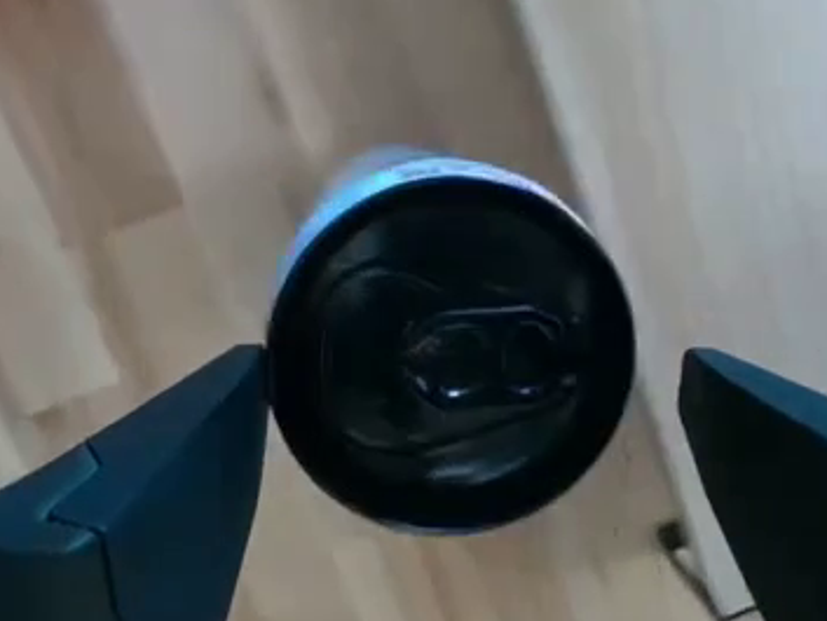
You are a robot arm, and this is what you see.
### Could a parallel gripper set to 90 millimetres close around the can near [450, 338]? Write 1 for yes and 0 for no.
1

